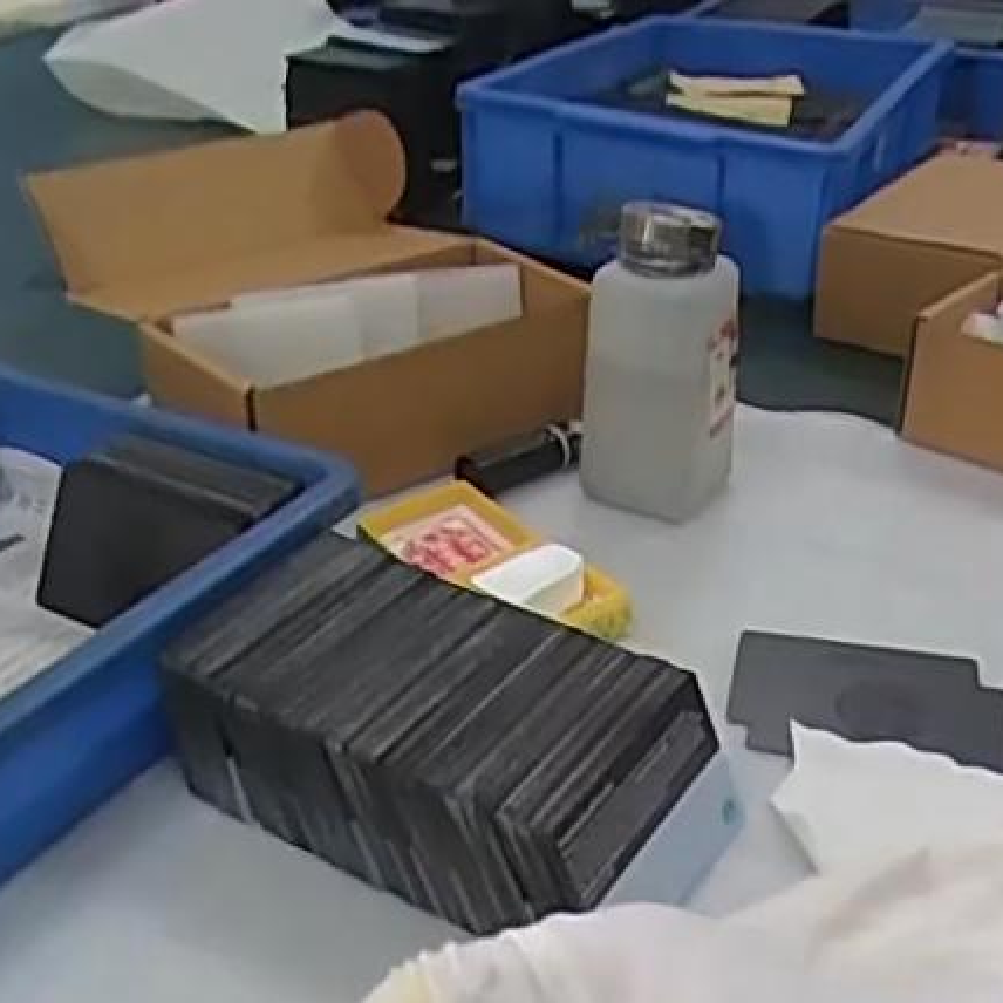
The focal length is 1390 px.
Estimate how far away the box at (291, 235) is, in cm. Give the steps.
Edges: (65, 289), (588, 289)
Actual size ~ 24.6 cm
Apparent size = 588 - 65 = 523 px
Depth = focal length * actual size / apparent size = 1390 * 24.6 / 523 = 65.4 cm
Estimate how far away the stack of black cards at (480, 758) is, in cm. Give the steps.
Edges: (172, 647), (715, 860)
Actual size ~ 17.7 cm
Apparent size = sqrt((715 - 172)**2 + (860 - 647)**2) = 583 px
Depth = focal length * actual size / apparent size = 1390 * 17.7 / 583 = 42.2 cm
